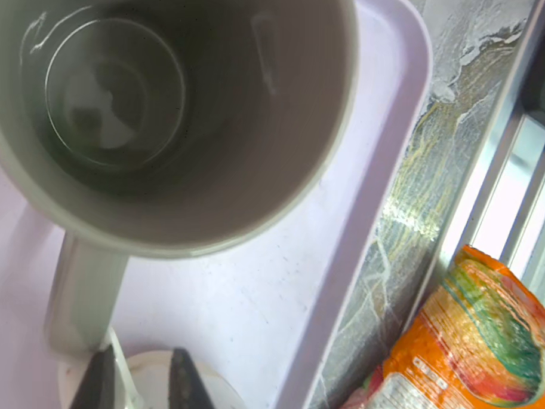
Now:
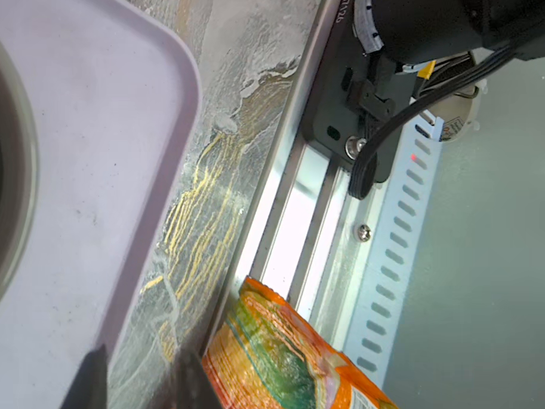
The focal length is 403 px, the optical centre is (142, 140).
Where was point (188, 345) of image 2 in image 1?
[397, 304]
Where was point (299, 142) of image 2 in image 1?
[518, 112]
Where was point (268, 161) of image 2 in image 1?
[484, 131]
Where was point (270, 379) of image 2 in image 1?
[494, 344]
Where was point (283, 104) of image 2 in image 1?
[504, 72]
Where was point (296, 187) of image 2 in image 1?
[511, 159]
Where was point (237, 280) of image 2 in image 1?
[446, 248]
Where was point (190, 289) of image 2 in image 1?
[401, 252]
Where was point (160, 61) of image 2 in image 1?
[385, 29]
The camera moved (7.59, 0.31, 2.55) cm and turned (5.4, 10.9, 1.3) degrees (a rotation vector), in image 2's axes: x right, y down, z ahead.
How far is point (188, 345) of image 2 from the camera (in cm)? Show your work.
Match in image 1: (397, 304)
Lens distortion: small, but non-square pixels can throw off triangulation
Depth by eye ≈ 21.2 cm
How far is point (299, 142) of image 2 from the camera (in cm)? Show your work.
Match in image 1: (518, 112)
Lens distortion: small
Corrected for the turn = (518, 112) rotated by (-5.4, -10.9, -1.3) degrees = (394, 145)
Shift in x = 394 − 299 = 95 px
Pixels from centre = 394 − 142 = 252 px
Depth = (focal length × move right − pixels from centre × move ahead) ÷ shift = (403 × 7.59 − 252 × 2.55) ÷ 95 = (3058.77 − 642.6) ÷ 95 = 2416.17 ÷ 95 = 25.4 cm
